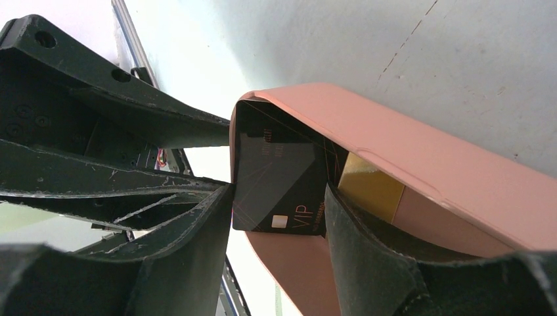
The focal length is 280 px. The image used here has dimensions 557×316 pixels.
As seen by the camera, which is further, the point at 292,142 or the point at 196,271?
the point at 292,142

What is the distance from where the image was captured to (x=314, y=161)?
142mm

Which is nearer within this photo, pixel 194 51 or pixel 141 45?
pixel 194 51

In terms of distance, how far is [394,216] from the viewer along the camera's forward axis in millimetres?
117

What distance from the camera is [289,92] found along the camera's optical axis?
0.379ft

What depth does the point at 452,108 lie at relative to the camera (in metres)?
0.096

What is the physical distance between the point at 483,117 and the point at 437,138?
1.5cm

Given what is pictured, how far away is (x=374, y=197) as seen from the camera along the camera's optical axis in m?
0.120

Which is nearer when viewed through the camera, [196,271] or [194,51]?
[196,271]

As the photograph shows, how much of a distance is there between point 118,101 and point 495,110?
0.161m

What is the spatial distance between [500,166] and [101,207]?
182mm

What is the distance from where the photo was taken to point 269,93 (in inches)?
4.45

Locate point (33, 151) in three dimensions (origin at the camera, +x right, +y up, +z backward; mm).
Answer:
(-105, 3, -119)

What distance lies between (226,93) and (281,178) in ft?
0.419

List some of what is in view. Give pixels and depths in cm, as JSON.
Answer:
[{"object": "pink tray", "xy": [427, 158], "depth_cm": 8.1}, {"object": "yellowish card", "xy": [371, 187], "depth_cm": 12.0}, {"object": "black VIP credit card", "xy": [276, 177], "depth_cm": 14.6}]

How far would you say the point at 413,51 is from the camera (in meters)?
0.101

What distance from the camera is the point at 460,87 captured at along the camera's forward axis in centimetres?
9.2

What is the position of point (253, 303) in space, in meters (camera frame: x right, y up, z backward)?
(-0.034, -0.180, -0.351)
